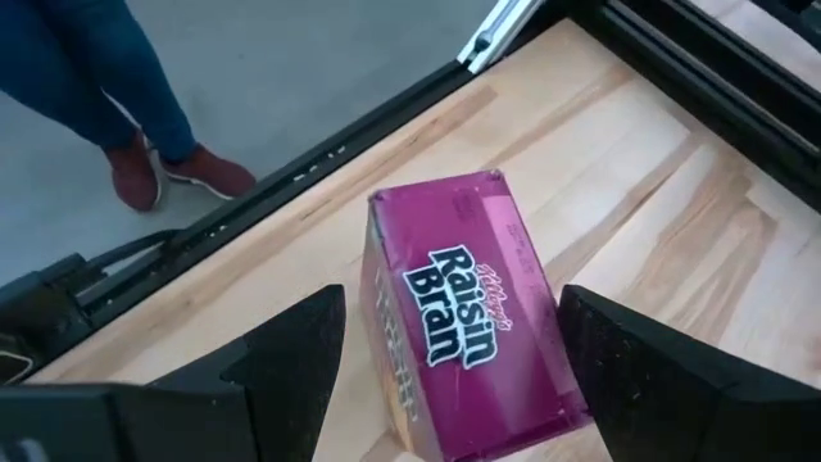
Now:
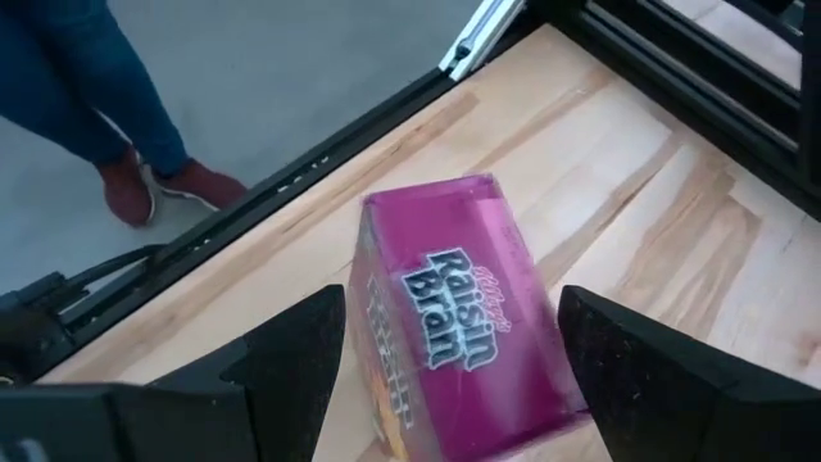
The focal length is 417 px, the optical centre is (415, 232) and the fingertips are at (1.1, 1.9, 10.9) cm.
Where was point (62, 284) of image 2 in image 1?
[82, 265]
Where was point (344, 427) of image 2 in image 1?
[357, 417]
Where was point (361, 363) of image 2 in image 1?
[376, 354]
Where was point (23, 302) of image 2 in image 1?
[44, 282]
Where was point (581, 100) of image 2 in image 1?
[600, 97]
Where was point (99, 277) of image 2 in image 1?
[117, 260]
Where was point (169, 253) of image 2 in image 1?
[186, 238]
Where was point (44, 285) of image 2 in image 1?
[64, 266]
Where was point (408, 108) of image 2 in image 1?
[424, 100]
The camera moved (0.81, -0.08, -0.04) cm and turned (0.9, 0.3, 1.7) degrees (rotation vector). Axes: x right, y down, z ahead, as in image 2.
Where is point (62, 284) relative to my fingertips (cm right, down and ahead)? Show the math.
In image 1: (82, 265)
Lens distortion: small
Corrected for the turn = (82, 265) rotated by (-0.9, -0.3, -1.7) degrees = (79, 282)
Parallax in x = 79 - 62 = 17 px
Pixels from centre = 79 - 415 = -336 px
Depth = (focal length * move right - pixels from centre * move ahead) / parallax = (417 * 0.81 - (-336) * (-0.04)) / 17 = (337.77 - 13.44) / 17 = 324.33 / 17 = 19.1 cm
Right of the camera ≈ -16.4 cm
Down from the camera ≈ 2.4 cm
Offset = (right, down, depth) - fingertips = (-16.4, 2.4, 19.1) - (1.1, 1.9, 10.9) = (-17.5, 0.5, 8.2) cm
Between the fingers? no
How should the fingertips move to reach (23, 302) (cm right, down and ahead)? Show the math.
In image 1: (44, 282)
Lens distortion: small
Corrected for the turn = (44, 282) rotated by (-0.9, -0.3, -1.7) degrees = (41, 300)
Parallax in x = 41 - 23 = 18 px
Pixels from centre = 41 - 415 = -374 px
Depth = (focal length * move right - pixels from centre * move ahead) / parallax = (417 * 0.81 - (-374) * (-0.04)) / 18 = (337.77 - 14.96) / 18 = 322.81 / 18 = 17.9 cm
Right of the camera ≈ -17.1 cm
Down from the camera ≈ 3.0 cm
Offset = (right, down, depth) - fingertips = (-17.1, 3.0, 17.9) - (1.1, 1.9, 10.9) = (-18.2, 1.1, 7.0) cm
Between the fingers? no
